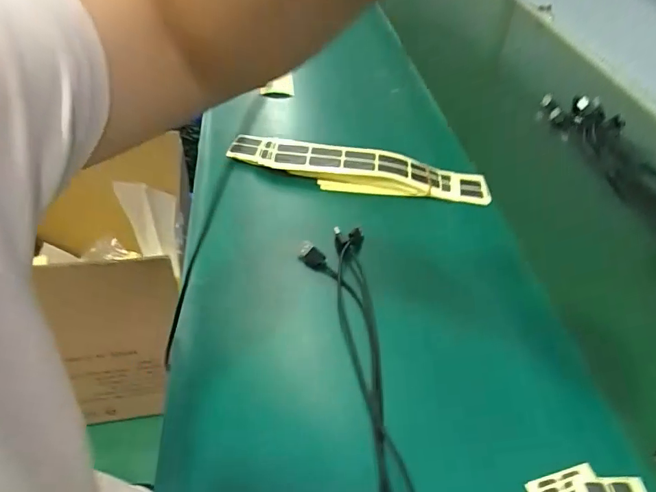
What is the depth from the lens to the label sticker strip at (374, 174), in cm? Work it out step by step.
Edges: (225, 155), (488, 185)
Actual span across the view ≈ 31.7 cm
Span in the image = √((488 − 225)² + (185 − 155)²) = 265 px
Focal length ≈ 440 px
Depth = focal length × actual span / span in the image = 440 × 31.7 / 265 = 52.6 cm
